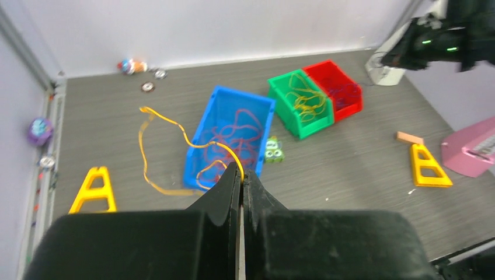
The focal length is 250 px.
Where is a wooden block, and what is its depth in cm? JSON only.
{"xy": [404, 137], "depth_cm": 72.5}
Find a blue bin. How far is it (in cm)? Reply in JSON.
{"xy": [237, 116], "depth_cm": 66.0}
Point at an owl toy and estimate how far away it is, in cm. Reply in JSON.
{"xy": [274, 154], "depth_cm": 63.1}
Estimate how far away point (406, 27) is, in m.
0.526
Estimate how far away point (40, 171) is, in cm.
57.3
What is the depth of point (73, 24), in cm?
61.4
